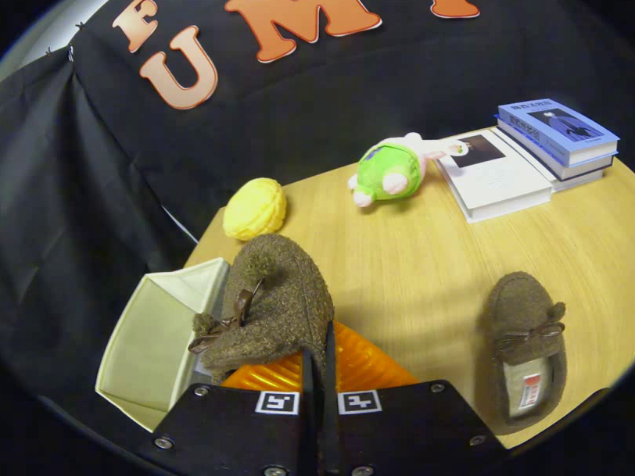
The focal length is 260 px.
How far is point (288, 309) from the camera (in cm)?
12.3
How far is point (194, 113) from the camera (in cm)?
71.1
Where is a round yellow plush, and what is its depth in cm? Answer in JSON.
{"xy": [256, 205], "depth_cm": 52.7}
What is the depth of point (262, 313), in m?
0.12
